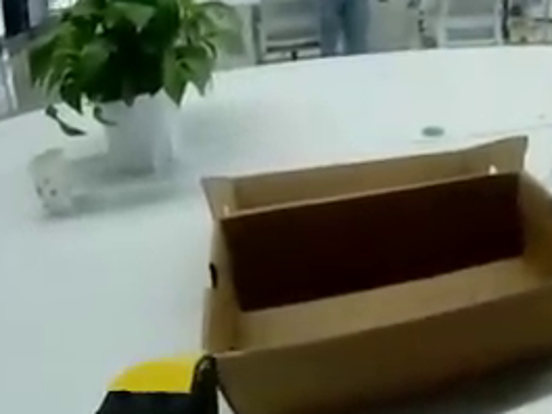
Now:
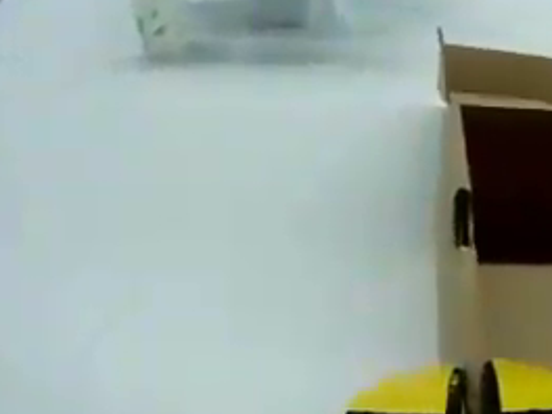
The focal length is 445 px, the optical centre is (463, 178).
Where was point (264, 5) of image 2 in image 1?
[122, 157]
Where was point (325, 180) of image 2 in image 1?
[174, 280]
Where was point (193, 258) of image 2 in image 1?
[105, 341]
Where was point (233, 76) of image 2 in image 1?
[109, 219]
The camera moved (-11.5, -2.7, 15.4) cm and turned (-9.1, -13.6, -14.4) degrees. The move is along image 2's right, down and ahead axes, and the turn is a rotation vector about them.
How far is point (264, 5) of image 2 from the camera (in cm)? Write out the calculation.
In image 1: (122, 157)
Lens distortion: too large to triangulate
Estimated depth ≈ 48.1 cm
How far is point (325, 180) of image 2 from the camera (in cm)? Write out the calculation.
In image 1: (174, 280)
Lens distortion: too large to triangulate
Estimated depth ≈ 29.5 cm
